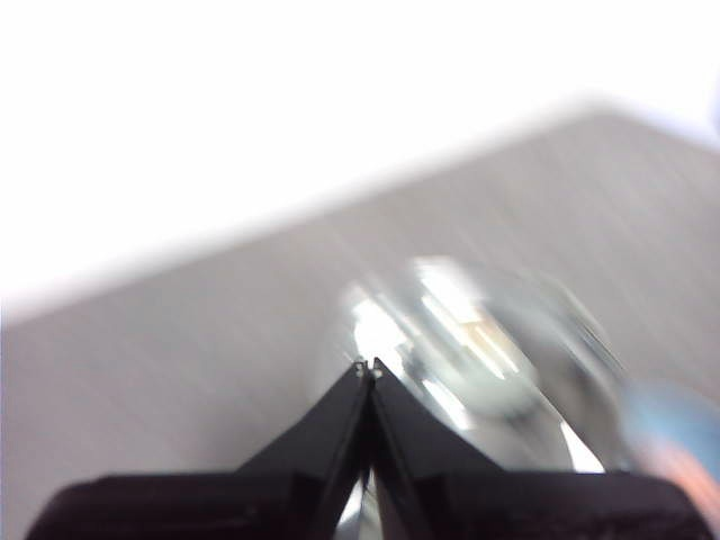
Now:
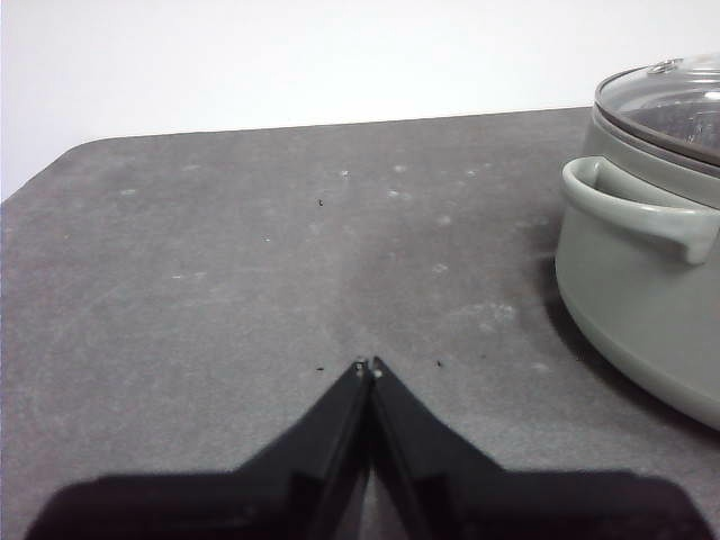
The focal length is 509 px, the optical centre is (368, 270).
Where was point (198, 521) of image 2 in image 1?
on the gripper
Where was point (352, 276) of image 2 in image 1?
hidden
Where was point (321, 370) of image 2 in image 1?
out of view
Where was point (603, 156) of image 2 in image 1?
hidden
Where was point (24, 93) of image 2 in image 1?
out of view
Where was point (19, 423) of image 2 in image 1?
out of view
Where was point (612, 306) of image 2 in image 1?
out of view
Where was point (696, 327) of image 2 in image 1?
out of view
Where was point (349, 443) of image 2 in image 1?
on the gripper
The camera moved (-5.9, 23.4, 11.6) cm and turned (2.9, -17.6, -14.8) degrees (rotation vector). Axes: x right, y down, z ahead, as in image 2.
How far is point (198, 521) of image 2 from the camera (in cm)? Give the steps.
In image 1: it moves with the camera, so can't triangulate
Depth by eye ≈ 5.2 cm
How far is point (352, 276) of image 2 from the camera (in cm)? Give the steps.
In image 1: hidden, so can't triangulate
Depth by eye ≈ 39.8 cm
